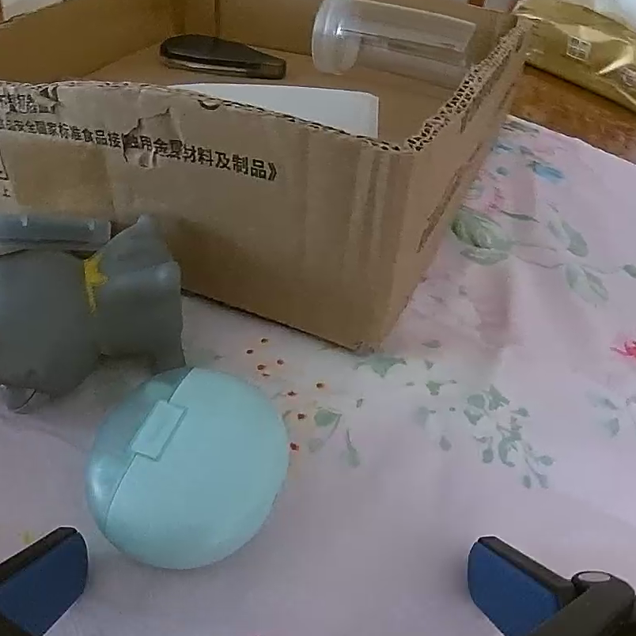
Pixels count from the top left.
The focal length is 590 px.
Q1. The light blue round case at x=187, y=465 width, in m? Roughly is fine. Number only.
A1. 0.05

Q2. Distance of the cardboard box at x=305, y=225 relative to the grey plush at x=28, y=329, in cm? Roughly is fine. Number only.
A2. 8

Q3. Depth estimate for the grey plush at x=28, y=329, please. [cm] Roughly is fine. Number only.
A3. 15

